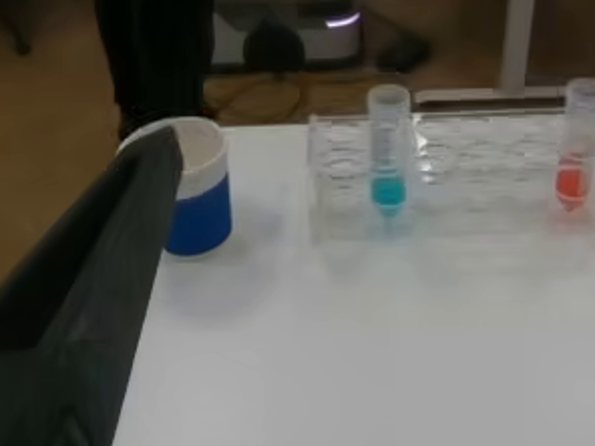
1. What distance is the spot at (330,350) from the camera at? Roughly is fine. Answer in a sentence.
I'd say 0.45 m.
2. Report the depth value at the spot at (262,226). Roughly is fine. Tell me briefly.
Looks like 0.55 m.
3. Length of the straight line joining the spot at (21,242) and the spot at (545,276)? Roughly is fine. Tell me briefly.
About 1.47 m, straight-line.
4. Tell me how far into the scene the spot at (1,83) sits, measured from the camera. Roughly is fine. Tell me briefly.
Approximately 2.29 m.
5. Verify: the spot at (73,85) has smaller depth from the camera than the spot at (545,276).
No
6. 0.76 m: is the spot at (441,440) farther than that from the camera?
No
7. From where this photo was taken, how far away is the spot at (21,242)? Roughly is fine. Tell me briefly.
Approximately 1.67 m.
